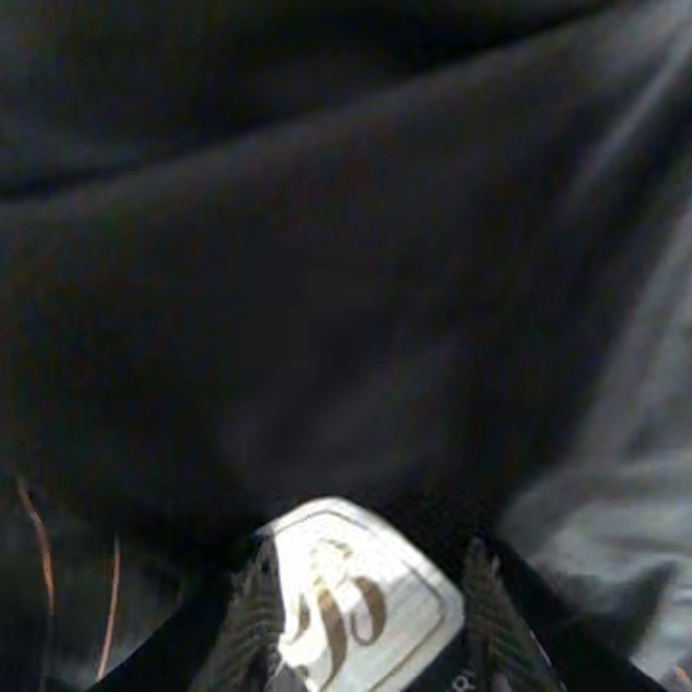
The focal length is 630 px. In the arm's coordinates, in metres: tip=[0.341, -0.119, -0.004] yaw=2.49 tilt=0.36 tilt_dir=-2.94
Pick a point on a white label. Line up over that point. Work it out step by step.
White label: at (352, 606)
Going straight down, the gripper lands at: (366, 566)
Error right in the picture ≈ -0.002 m
Error up in the picture ≈ -0.006 m
Picture right, in the arm's axes = (cos(yaw), sin(yaw)) = (cos(2.49), sin(2.49)) = (-0.795, 0.606)
Picture up, in the arm's axes = (-sin(yaw), cos(yaw)) = (-0.606, -0.795)
Move = error right * picture right + error up * picture up = -0.002 * (-0.795, 0.606) + (-0.006) * (-0.606, -0.795) = (0.005, 0.004) m
New position = tip + move = (0.341, -0.119) + (0.005, 0.004) = (0.346, -0.115) m
Length of the move = sqrt(0.005^2 + 0.004^2) = 0.006 m
Lined up before the move (within 0.02 m)? 0.006 < 0.02, so yes
